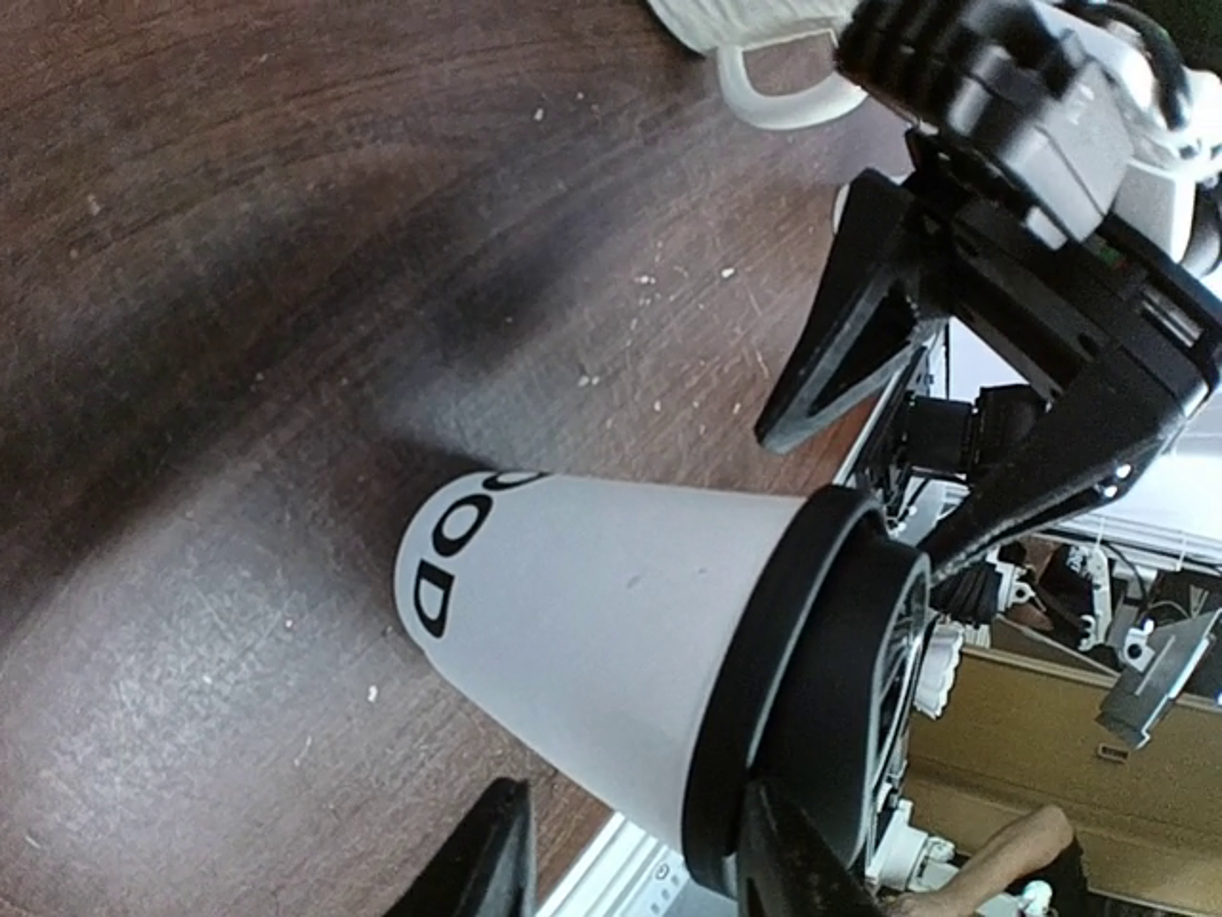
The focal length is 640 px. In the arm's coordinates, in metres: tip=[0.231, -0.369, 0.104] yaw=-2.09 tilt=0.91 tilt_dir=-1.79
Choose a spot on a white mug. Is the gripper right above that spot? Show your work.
White mug: at (728, 29)
Where the gripper would land: (340, 627)
Gap right in the image ≈ 0.142 m
Gap up in the image ≈ 0.200 m
Image right, in the arm's axes = (cos(yaw), sin(yaw)) = (cos(-2.09), sin(-2.09)) = (-0.496, -0.868)
Image up, in the arm's axes = (-sin(yaw), cos(yaw)) = (0.868, -0.496)
Move = gap right × image right + gap up × image up = 0.142 × (-0.496, -0.868) + 0.200 × (0.868, -0.496) = (0.103, -0.222) m
Target = tip + move = (0.231, -0.369) + (0.103, -0.222) = (0.334, -0.591) m
Length of the move = √(0.103² + (-0.222)²) = 0.245 m
Lined up (within 0.02 m)? 0.245 ≥ 0.02, so no
